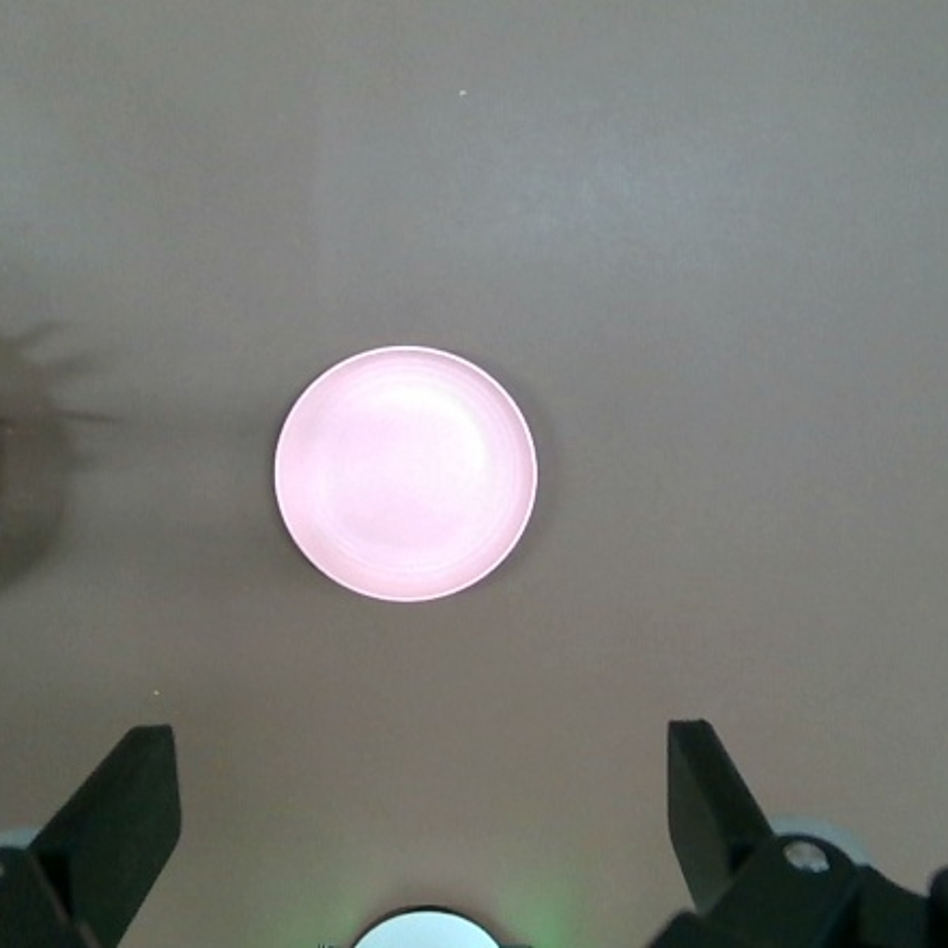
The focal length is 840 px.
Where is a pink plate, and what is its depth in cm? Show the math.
Location: (403, 448)
Edges: (276, 474), (536, 474)
Apparent span = 536 - 276 = 260 px
Real span ~ 19.7 cm
Distance from the camera = focal length * real span / apparent span = 840 * 19.7 / 260 = 63.6 cm
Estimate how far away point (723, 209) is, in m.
0.63
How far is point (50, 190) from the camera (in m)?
0.61
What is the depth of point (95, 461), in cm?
64.2
